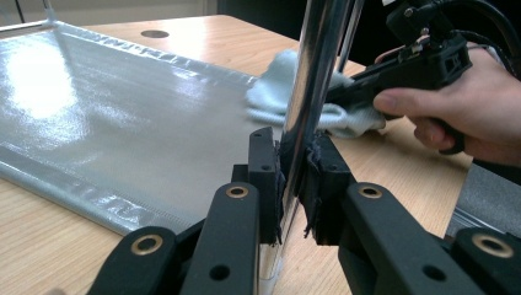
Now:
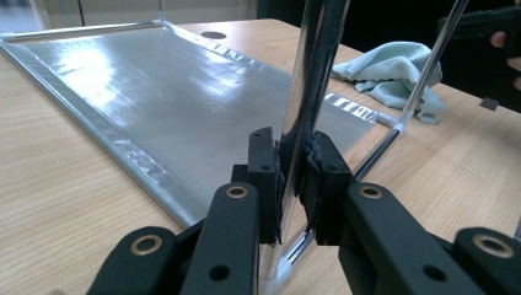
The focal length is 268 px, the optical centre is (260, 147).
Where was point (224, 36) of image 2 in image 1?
[166, 35]
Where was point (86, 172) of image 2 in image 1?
out of view
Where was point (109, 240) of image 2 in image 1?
out of view
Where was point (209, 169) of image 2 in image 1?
[117, 189]
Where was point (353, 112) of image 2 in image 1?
hidden
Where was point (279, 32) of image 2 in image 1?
[227, 29]
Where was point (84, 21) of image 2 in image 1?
[23, 22]
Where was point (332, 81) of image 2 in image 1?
hidden
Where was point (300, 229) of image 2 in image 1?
hidden
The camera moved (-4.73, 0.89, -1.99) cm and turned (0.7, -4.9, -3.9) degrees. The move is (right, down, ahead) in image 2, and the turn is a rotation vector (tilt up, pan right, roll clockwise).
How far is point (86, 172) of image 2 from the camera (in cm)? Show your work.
Same point in image 1: out of view, so can't triangulate
Estimated depth ≈ 20.3 cm
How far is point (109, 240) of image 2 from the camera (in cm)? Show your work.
Same point in image 1: out of view, so can't triangulate
Estimated depth ≈ 16.2 cm
